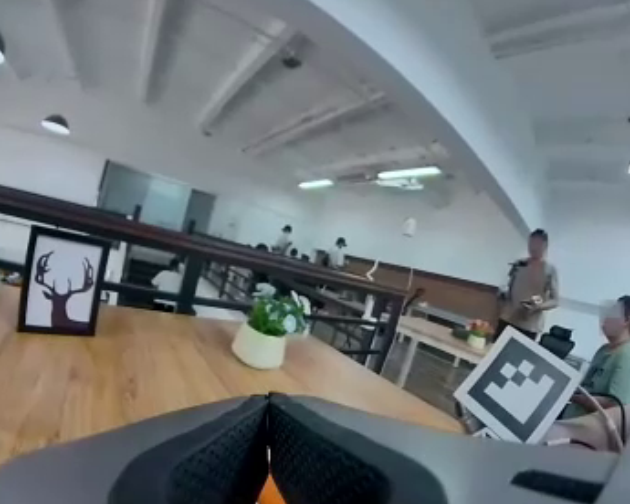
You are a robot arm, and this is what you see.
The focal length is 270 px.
Operator: For the surface at (369, 103) and the surface at (404, 198), which is farther from the camera?
Robot: the surface at (404, 198)
Operator: Depth estimate for the surface at (229, 165), please. A rough figure will do.
Robot: 19 feet
Operator: More than 2.8 feet between the camera and the surface at (450, 346)?
Robot: yes
Operator: Which is farther out, the surface at (455, 311) or the surface at (397, 406)?
Robot: the surface at (455, 311)
Operator: Please determine how far apart the surface at (229, 165) and the surface at (455, 311) are. A rough figure will do.
Robot: 18 feet
Operator: The surface at (346, 196) — depth? A rough figure will do.
Robot: 22 feet
